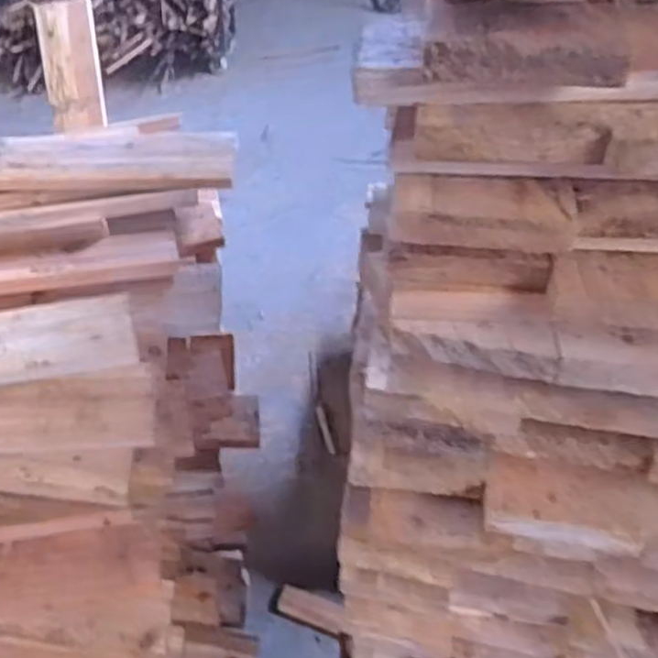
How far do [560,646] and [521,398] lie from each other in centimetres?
26.9

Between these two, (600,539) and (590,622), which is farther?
(590,622)

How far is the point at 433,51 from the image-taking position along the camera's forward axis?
0.348 meters

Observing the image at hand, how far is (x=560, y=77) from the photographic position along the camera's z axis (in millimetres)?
344

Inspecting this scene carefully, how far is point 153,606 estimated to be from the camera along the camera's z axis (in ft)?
2.340

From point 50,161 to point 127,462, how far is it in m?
0.417

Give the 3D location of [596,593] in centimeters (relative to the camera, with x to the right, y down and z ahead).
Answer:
(16.3, 17.1, 54.2)

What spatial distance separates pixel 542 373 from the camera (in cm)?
42.2

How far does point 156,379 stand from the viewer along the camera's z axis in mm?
730

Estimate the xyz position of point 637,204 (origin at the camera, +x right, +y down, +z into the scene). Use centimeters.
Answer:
(13.5, -5.9, 38.5)

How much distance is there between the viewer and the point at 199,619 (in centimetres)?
92.5

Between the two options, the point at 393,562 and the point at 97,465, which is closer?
the point at 393,562

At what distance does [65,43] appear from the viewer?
1.025 m

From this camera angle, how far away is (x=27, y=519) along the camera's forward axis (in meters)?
0.685

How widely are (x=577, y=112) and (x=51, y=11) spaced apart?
0.894 metres

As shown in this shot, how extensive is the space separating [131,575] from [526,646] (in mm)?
348

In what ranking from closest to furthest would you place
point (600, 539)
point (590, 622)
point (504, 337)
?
point (504, 337) → point (600, 539) → point (590, 622)

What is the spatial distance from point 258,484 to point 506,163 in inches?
82.43

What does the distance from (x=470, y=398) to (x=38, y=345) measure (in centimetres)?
45.1

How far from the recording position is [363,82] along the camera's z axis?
0.379 m

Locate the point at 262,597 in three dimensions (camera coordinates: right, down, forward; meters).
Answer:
(-0.179, 0.643, 1.799)

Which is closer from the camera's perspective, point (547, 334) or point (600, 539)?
point (547, 334)

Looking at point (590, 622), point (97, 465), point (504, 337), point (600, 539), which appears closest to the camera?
point (504, 337)
